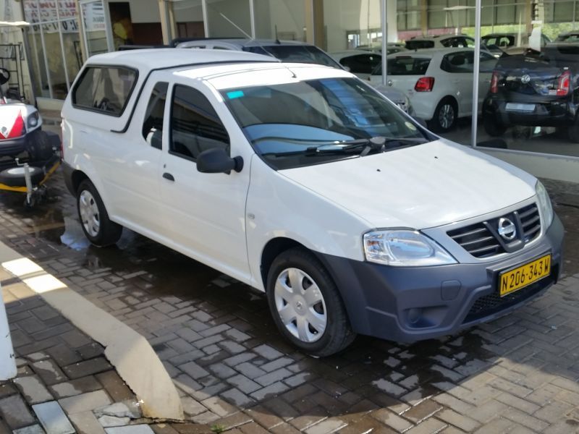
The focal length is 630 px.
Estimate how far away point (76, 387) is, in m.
3.418
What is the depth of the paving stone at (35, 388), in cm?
335.5
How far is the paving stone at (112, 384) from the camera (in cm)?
345.9
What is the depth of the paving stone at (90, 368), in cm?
362.9
